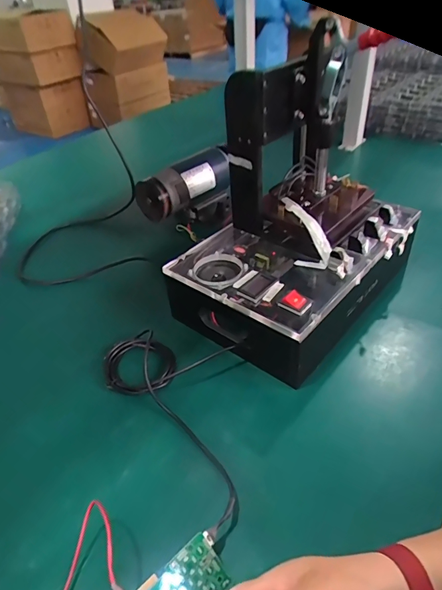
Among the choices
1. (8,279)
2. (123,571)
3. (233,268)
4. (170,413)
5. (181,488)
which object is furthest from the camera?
(8,279)

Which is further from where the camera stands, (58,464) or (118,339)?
(118,339)

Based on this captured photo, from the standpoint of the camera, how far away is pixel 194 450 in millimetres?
412

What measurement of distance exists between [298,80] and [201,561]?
49.5 centimetres

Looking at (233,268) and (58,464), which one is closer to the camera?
(58,464)

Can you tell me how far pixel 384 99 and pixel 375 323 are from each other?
2.304 feet

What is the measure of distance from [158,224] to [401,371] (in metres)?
0.493

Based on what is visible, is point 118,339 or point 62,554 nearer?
point 62,554

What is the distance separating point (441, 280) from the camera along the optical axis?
824mm

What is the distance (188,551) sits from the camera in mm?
313

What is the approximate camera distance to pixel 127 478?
396 mm

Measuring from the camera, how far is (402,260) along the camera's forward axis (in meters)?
0.582

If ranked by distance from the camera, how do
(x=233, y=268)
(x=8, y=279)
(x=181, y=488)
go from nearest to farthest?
(x=181, y=488), (x=233, y=268), (x=8, y=279)

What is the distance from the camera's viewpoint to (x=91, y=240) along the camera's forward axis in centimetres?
80.0

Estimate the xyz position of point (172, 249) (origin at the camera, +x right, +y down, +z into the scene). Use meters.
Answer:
(-0.095, -0.090, 0.774)

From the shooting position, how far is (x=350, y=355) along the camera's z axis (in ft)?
1.640

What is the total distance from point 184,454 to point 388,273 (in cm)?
37.7

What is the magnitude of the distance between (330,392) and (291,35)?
1916 mm

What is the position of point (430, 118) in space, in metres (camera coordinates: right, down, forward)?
(0.501, -0.421, 0.939)

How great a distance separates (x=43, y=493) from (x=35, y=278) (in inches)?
15.54

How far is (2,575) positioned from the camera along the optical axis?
33.8 cm

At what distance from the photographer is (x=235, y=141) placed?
1.634ft

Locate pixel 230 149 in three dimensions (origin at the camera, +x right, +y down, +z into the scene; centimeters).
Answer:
(1.3, -19.0, 51.6)
